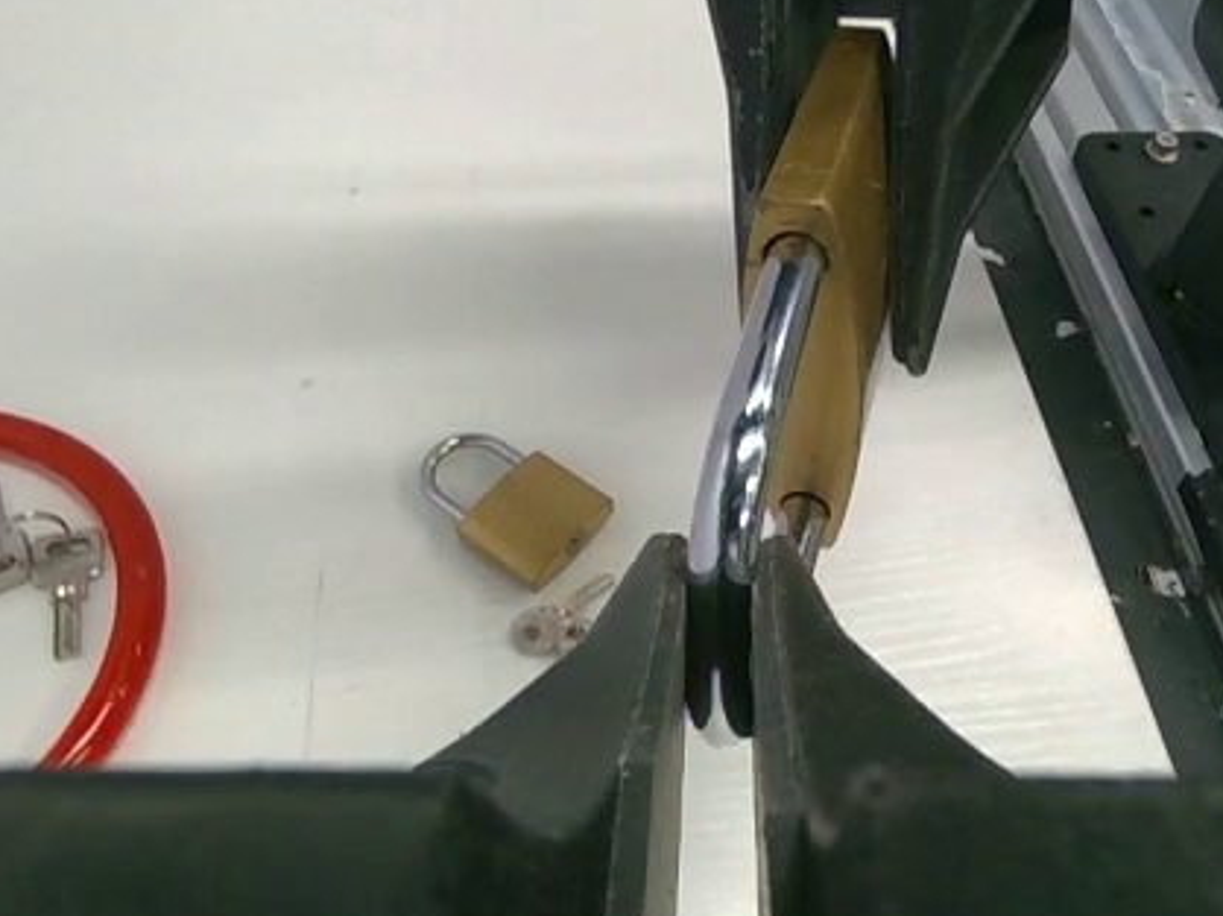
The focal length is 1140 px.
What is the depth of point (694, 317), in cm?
41.9
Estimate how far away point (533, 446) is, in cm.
37.5
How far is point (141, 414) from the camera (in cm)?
37.0
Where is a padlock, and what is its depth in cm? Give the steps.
Location: (542, 513)
Endpoints: (475, 549), (539, 455)
Span in pixels = √((539 - 475)² + (549 - 455)²) = 114 px
Real span ≈ 3.5 cm
Distance = focal length · real span / span in pixels = 1140 · 3.5 / 114 = 35.0 cm
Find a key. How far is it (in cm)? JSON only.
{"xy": [68, 560], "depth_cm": 33.2}
